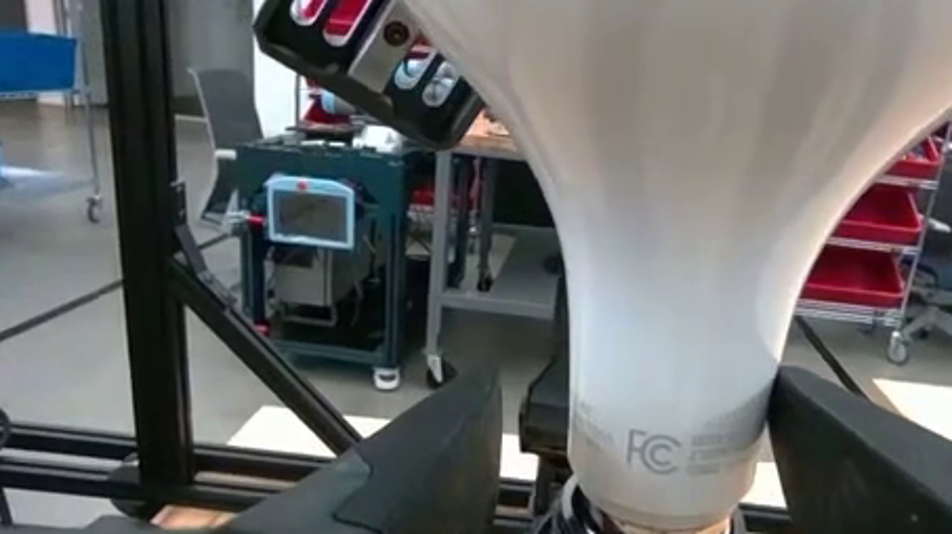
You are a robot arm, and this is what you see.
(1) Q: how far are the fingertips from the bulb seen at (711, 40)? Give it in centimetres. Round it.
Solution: Around 6 cm, I'd say.
